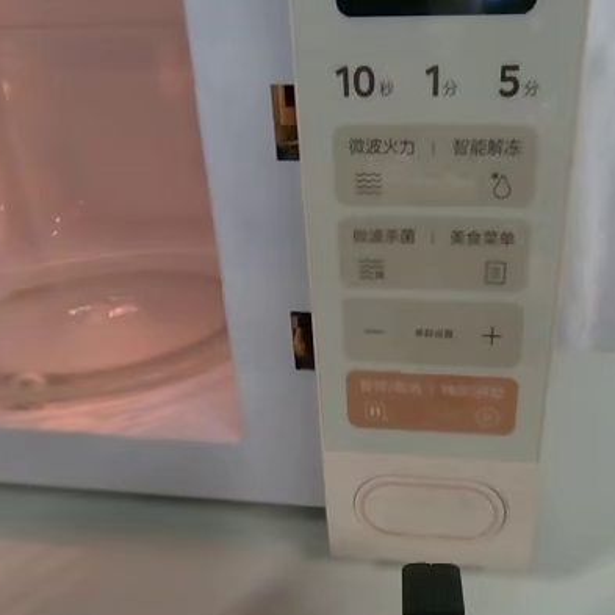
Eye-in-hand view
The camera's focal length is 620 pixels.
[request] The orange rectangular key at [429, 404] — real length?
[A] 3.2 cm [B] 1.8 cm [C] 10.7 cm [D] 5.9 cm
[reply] [D] 5.9 cm
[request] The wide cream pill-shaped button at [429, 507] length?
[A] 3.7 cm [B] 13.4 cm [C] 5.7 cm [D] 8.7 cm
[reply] [C] 5.7 cm
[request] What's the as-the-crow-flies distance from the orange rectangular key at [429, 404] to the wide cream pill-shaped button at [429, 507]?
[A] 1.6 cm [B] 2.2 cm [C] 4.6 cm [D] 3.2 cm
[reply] [C] 4.6 cm
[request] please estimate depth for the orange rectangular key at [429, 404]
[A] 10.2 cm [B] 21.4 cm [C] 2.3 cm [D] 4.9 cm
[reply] [B] 21.4 cm
